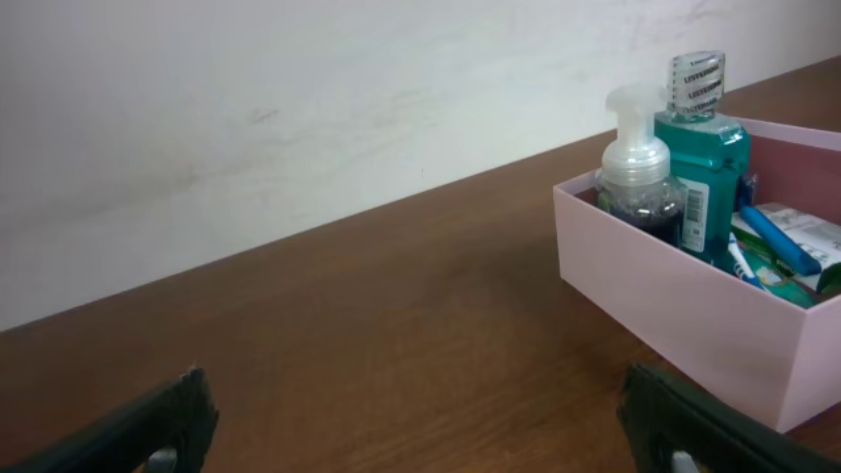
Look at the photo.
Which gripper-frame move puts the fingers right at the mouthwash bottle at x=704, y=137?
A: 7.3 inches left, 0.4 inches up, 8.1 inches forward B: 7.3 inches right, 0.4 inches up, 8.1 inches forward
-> B: 7.3 inches right, 0.4 inches up, 8.1 inches forward
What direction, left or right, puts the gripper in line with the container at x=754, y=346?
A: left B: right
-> B: right
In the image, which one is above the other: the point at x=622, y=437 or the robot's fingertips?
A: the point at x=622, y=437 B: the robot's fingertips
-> B: the robot's fingertips
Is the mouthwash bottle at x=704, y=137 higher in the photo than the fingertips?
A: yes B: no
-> A: yes
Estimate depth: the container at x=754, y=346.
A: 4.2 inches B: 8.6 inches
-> B: 8.6 inches
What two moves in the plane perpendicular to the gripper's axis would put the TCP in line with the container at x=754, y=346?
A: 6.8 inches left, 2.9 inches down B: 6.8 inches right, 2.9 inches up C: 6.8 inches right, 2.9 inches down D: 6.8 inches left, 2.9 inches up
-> C: 6.8 inches right, 2.9 inches down
